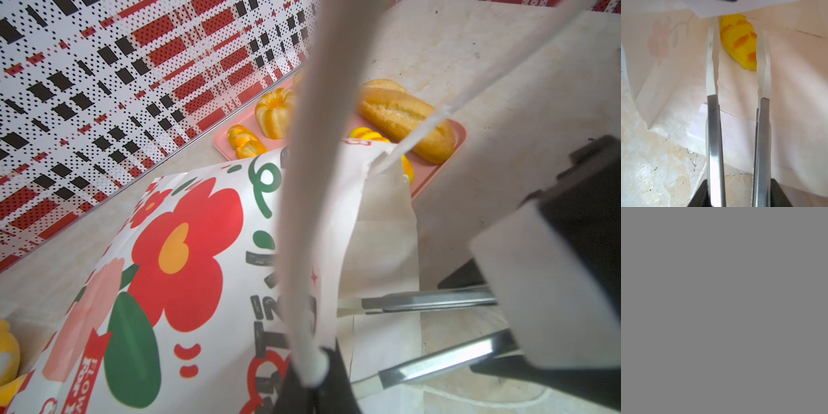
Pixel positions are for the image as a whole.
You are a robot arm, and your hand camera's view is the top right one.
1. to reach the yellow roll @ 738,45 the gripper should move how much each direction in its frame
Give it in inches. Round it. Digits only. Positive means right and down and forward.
0, -3, 7
